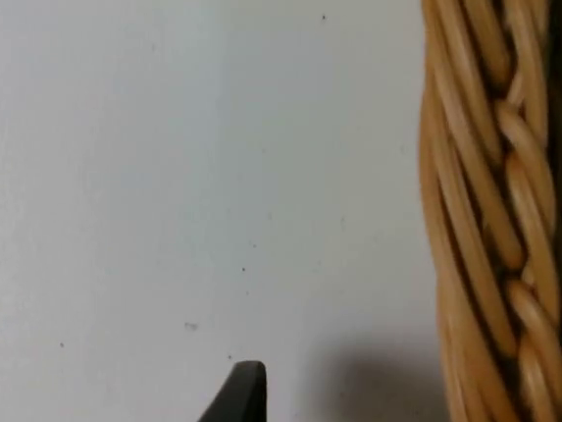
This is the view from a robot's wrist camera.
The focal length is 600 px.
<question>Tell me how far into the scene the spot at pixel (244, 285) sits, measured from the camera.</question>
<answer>~14.4 cm</answer>
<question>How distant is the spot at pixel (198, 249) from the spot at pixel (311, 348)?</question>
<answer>~3.6 cm</answer>
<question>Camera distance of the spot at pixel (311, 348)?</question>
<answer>~14.5 cm</answer>
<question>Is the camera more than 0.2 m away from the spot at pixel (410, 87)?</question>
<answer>no</answer>
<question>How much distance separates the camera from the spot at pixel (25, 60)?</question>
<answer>~14.2 cm</answer>
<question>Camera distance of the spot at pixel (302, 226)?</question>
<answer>~14.6 cm</answer>
